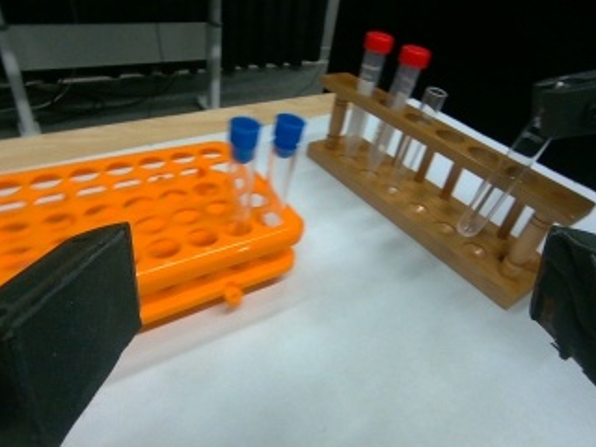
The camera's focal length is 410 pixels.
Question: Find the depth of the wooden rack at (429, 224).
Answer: I'd say 13.2 in.

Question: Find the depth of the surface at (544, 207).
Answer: I'd say 9.8 in.

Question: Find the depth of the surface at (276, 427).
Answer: I'd say 8.0 in.

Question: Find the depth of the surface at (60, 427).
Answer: I'd say 2.5 in.

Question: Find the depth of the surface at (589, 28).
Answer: I'd say 31.4 in.

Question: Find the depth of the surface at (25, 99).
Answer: I'd say 56.5 in.

